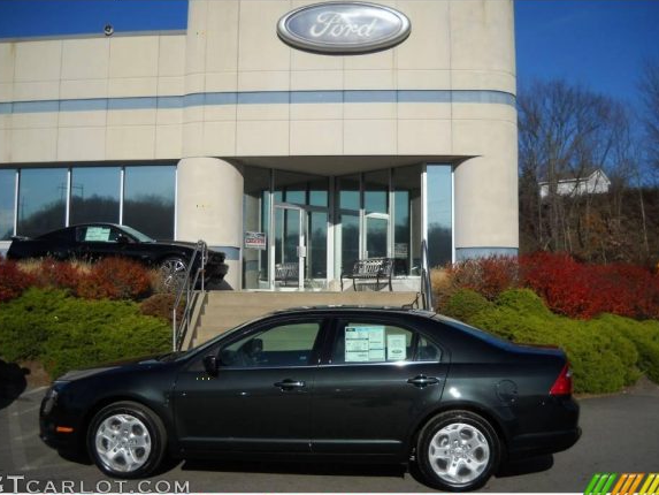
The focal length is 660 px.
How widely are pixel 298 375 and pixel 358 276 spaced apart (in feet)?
35.7

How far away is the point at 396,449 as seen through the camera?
5.44 metres

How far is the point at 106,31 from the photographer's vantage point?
17.7 meters

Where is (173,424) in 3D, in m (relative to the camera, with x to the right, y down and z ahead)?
(-1.33, 1.50, 5.64)

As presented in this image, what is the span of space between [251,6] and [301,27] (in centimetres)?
147

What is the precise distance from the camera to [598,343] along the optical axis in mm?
9712

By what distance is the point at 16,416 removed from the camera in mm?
8168

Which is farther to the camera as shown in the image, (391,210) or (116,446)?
(391,210)

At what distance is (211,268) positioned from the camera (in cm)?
1449

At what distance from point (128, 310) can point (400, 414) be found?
6826 millimetres

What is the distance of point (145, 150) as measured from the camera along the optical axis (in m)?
17.3

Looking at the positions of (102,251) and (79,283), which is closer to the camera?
(79,283)

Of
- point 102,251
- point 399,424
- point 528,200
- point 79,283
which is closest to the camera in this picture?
point 399,424

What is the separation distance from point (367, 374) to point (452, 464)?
0.99 metres

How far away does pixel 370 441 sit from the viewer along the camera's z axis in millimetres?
5470

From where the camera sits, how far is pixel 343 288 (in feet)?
58.2

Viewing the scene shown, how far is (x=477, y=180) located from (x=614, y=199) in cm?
2006

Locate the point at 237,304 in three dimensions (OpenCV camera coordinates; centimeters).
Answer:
(-176, 109, 1274)

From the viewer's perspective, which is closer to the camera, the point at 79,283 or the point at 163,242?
the point at 79,283

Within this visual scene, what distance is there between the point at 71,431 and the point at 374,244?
1317 cm

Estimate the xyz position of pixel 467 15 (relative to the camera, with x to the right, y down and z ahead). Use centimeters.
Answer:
(346, -581, 1666)

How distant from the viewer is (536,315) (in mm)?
10602

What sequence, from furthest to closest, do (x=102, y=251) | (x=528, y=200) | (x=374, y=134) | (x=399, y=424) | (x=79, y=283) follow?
(x=528, y=200) > (x=374, y=134) > (x=102, y=251) > (x=79, y=283) > (x=399, y=424)
